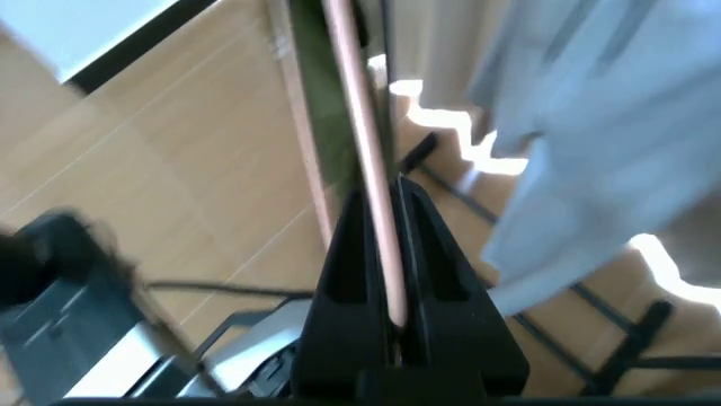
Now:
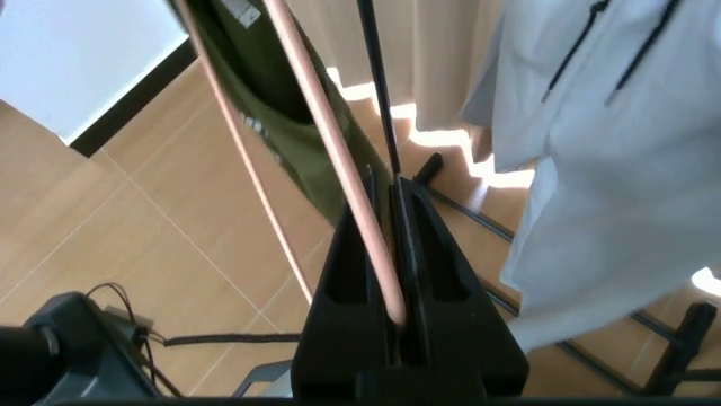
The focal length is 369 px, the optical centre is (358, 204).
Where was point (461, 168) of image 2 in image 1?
[454, 151]
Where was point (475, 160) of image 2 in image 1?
[472, 143]
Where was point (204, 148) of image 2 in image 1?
[204, 100]
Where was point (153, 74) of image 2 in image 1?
[160, 19]
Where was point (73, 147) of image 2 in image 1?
[71, 82]
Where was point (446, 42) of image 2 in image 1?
[457, 19]
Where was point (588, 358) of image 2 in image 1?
[550, 340]
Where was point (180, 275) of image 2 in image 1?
[169, 222]
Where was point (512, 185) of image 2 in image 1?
[502, 172]
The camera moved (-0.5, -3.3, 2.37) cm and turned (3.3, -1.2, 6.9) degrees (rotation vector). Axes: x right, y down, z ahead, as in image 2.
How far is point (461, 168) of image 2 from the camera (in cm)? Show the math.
In image 1: (454, 151)
Lens distortion: small
Without the rotation = (454, 151) rotated by (-3.3, 1.2, -6.9) degrees = (456, 161)
Parallax in y = 161 - 168 = -7 px, too small to triangulate
Estimated depth ≈ 112.0 cm
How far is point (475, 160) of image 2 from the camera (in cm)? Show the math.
In image 1: (472, 143)
Lens distortion: small
Without the rotation = (472, 143) rotated by (-3.3, 1.2, -6.9) degrees = (473, 151)
Parallax in y = 151 - 160 = -9 px, too small to triangulate
Estimated depth ≈ 109.4 cm
